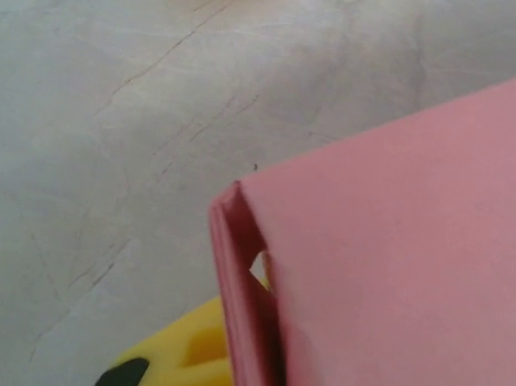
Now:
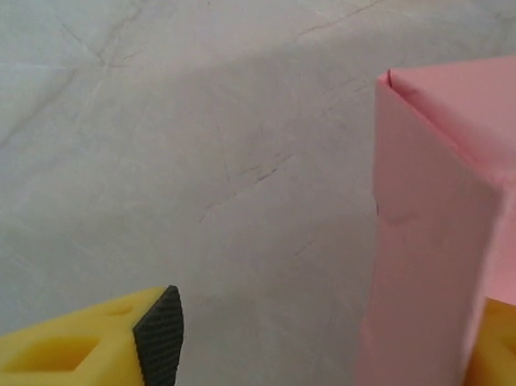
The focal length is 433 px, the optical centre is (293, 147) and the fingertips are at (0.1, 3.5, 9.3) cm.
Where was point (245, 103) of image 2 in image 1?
[61, 196]
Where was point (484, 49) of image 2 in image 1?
[331, 45]
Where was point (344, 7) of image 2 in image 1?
[161, 43]
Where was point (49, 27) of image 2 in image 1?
out of view
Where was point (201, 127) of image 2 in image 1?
[12, 243]
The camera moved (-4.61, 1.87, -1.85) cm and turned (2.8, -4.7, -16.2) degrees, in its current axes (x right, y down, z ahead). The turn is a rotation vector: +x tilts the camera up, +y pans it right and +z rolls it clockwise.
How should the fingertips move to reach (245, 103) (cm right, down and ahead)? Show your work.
Same point in image 1: (61, 196)
Lens distortion: small
With the camera's turn undone = (61, 196) rotated by (-2.8, 4.7, 16.2) degrees = (97, 155)
Disparity in x = 97 - 245 = -148 px
Pixels from centre = 97 - 293 = -196 px
Depth = (focal length × move right - pixels from centre × move ahead) / disparity = (433 × (-4.61) - (-196) × (-1.85)) / (-148) = (-1996.13 - 362.6) / (-148) = -2358.73 / (-148) = 15.9 cm
Right of the camera = (x - centre x) × depth / focal length = (245 - 293) × 15.9 / 433 = -1.8 cm
Down from the camera = (y - centre y) × depth / focal length = (103 - 147) × 15.9 / 433 = -1.6 cm
Offset = (right, down, depth) - fingertips = (-1.8, -1.6, 15.9) - (0.1, 3.5, 9.3) = (-1.9, -5.1, 6.6) cm
Is that point where the fingertips would close? no
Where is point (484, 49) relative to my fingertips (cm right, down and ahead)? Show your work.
Same point in image 1: (331, 45)
Lens distortion: small
With the camera's turn undone = (331, 45) rotated by (-2.8, 4.7, 16.2) degrees = (390, 85)
Disparity in x = 390 - 484 = -94 px
Pixels from centre = 390 - 293 = 97 px
Depth = (focal length × move right - pixels from centre × move ahead) / disparity = (433 × (-4.61) - 97 × (-1.85)) / (-94) = (-1996.13 - (-179.45)) / (-94) = -1816.68 / (-94) = 19.3 cm
Right of the camera = (x - centre x) × depth / focal length = (484 - 293) × 19.3 / 433 = 8.5 cm
Down from the camera = (y - centre y) × depth / focal length = (49 - 147) × 19.3 / 433 = -4.4 cm
Offset = (right, down, depth) - fingertips = (8.5, -4.4, 19.3) - (0.1, 3.5, 9.3) = (8.4, -7.9, 10.0) cm
Is that point where the fingertips would close? no
